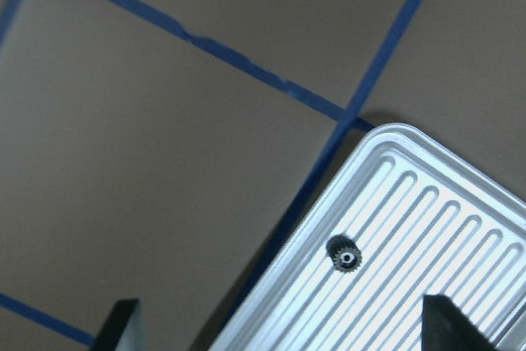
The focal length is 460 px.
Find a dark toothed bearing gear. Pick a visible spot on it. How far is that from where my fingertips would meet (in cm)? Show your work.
Where the fingertips would meet: at (278, 307), depth ≈ 16.0 cm
Dark toothed bearing gear: at (345, 255), depth ≈ 34.4 cm
Forward = object depth - fingertip depth = 34.4 - 16.0 = 18.4 cm
Right of the fingertips ≈ 6.3 cm
Down from the fingertips ≈ 2.7 cm
Distance = sqrt(forward^2 + right^2 + down^2) = sqrt(18.4^2 + 6.3^2 + 2.7^2) = 19.6 cm
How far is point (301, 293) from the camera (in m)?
0.349
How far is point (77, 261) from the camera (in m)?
0.345
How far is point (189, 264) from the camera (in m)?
0.347
